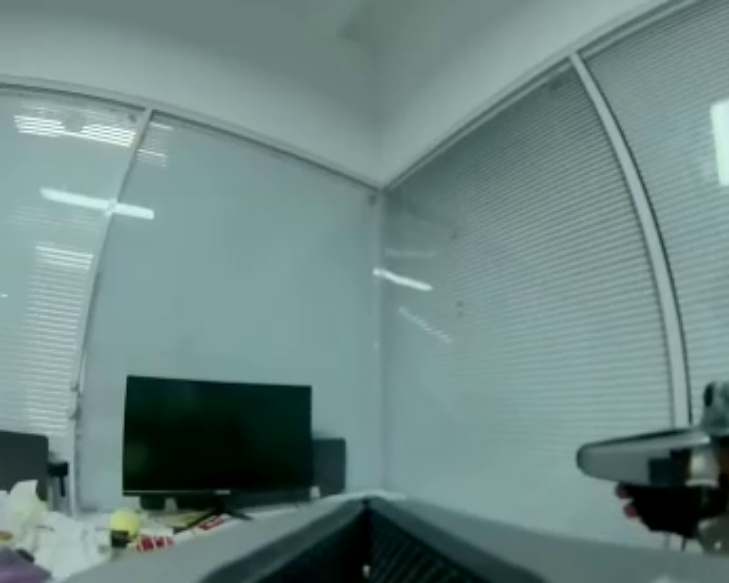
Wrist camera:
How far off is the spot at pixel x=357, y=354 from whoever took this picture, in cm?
138.4 centimeters
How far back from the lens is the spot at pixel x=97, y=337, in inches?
32.4 inches
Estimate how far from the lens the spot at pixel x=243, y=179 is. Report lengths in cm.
129.4 centimeters
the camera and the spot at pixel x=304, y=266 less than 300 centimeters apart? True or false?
True
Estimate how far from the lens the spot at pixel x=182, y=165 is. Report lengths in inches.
45.4 inches
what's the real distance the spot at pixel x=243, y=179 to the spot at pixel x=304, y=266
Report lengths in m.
0.455 meters
